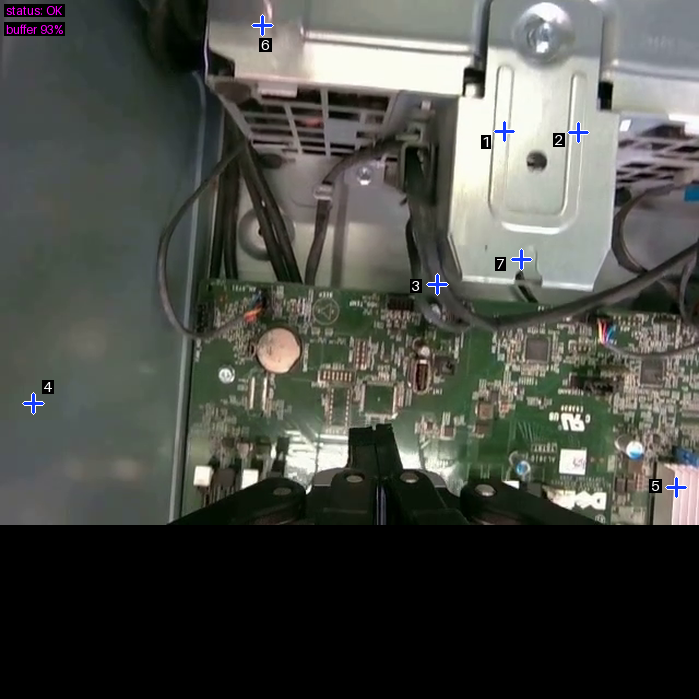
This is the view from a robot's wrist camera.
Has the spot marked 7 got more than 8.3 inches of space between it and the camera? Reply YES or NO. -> NO
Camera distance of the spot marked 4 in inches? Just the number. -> 3.9
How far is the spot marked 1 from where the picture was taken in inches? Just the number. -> 4.9
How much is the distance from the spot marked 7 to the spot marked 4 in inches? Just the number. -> 5.1
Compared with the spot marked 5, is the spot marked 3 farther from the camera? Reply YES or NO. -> NO
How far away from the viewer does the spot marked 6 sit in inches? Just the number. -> 4.8
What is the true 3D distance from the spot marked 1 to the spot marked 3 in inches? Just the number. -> 2.0
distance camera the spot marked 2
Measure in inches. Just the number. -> 4.9
